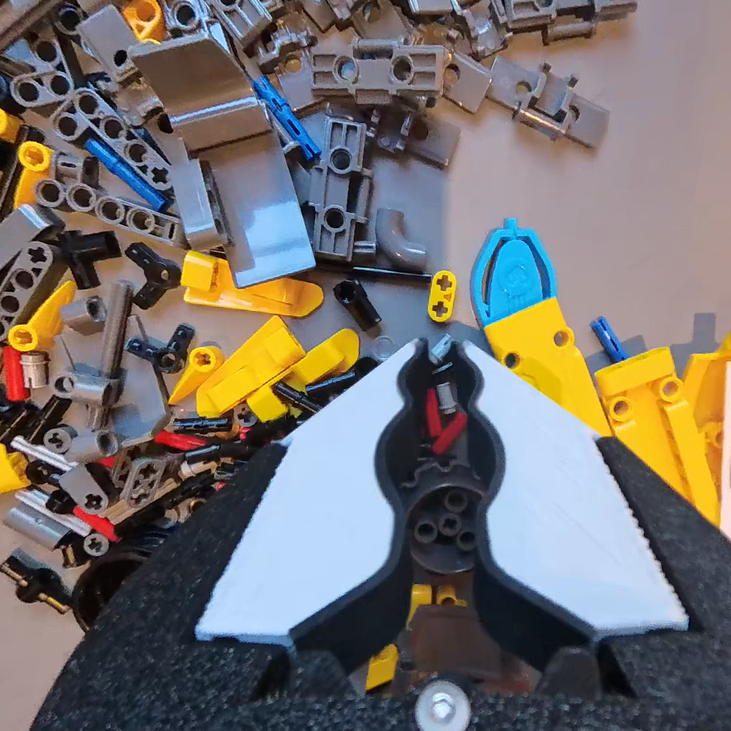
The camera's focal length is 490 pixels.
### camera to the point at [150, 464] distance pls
Roughly 150 mm.

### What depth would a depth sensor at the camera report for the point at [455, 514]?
About 150 mm from the camera.

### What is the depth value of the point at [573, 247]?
Its depth is about 151 mm.

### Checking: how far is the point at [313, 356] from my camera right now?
The point at [313, 356] sits about 152 mm away.

